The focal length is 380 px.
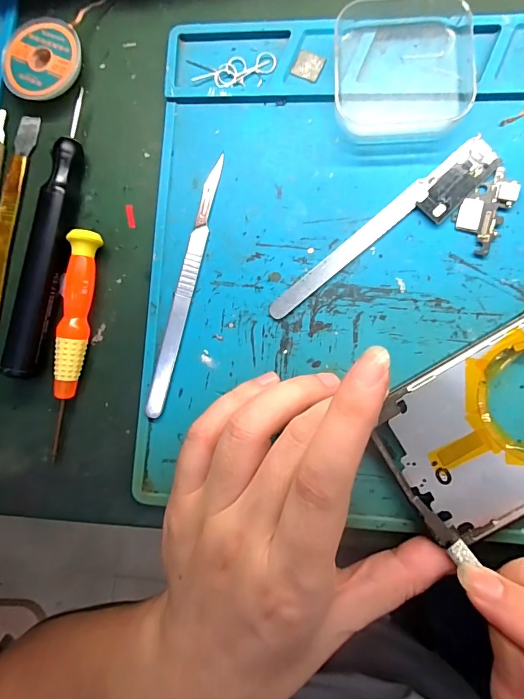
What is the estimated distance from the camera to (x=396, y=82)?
0.175 metres

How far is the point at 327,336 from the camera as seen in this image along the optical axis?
187mm

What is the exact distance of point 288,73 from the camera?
184mm

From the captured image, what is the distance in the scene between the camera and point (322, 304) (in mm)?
187

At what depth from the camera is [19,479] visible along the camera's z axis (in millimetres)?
213

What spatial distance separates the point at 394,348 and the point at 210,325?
9.1 centimetres

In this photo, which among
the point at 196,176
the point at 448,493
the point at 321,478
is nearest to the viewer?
the point at 321,478

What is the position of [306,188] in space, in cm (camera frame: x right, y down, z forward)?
(2.3, -8.2, 18.7)

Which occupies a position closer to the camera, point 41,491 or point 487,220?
point 487,220

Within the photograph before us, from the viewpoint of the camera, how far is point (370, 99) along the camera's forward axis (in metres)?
0.177

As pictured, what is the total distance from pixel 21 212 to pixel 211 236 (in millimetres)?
108

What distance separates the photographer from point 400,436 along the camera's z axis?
17.5 cm

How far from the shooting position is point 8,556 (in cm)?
115.8

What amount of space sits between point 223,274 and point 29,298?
9.7 centimetres

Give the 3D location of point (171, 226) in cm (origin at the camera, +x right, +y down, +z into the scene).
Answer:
(-4.7, -6.4, 19.6)

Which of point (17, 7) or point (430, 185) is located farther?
point (17, 7)

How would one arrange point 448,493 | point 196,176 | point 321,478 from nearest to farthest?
point 321,478 < point 448,493 < point 196,176

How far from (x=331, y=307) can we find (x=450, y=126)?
0.105m

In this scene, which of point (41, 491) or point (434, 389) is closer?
point (434, 389)

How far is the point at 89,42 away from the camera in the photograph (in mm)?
203

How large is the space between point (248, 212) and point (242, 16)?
0.354ft

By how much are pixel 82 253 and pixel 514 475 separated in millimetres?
226

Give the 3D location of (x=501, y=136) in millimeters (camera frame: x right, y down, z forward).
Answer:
(116, -104, 172)
